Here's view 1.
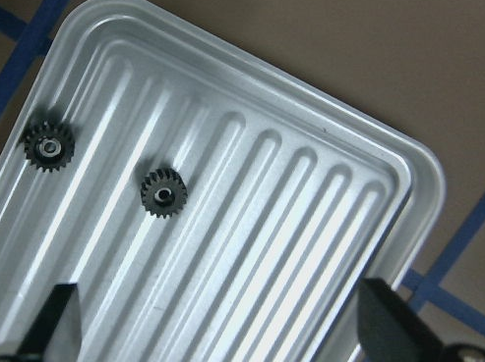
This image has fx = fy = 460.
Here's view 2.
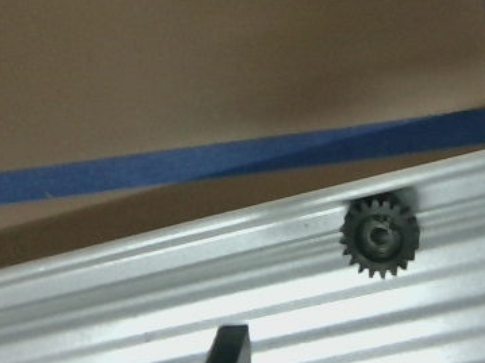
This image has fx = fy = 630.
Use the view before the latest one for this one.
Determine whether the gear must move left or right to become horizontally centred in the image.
right
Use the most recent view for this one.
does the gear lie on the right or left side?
right
